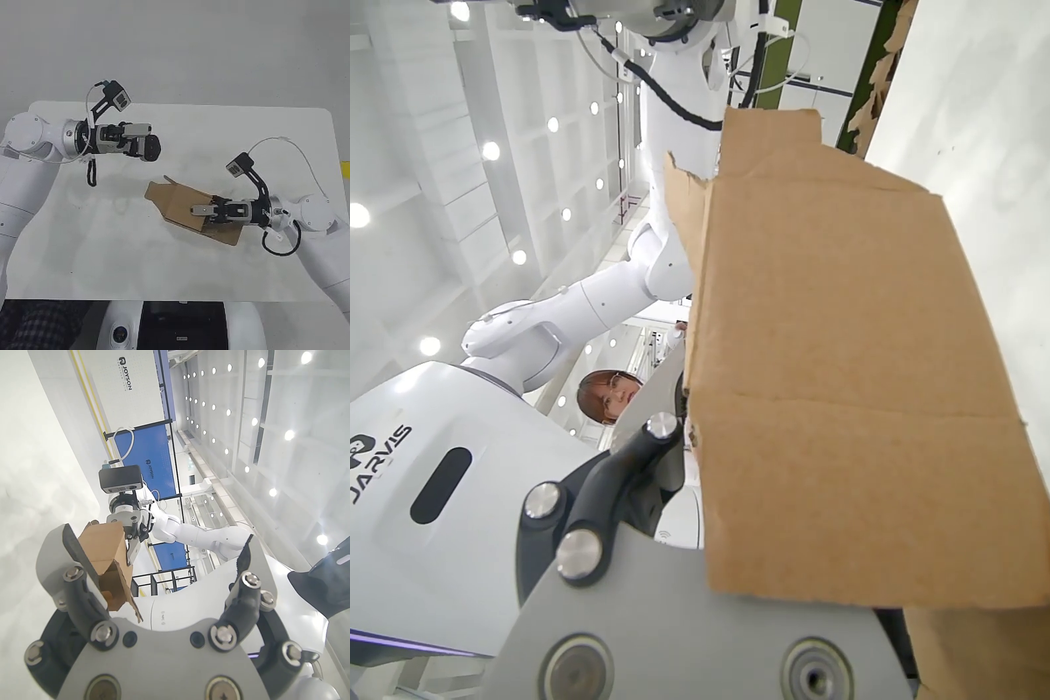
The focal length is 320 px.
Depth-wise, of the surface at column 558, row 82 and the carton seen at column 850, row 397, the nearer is the carton seen at column 850, row 397.
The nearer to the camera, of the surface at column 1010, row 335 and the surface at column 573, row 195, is the surface at column 1010, row 335.
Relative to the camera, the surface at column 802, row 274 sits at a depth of 0.075 m.
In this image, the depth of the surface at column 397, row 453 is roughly 0.270 m.
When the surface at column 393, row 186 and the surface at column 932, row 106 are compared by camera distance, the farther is the surface at column 393, row 186.
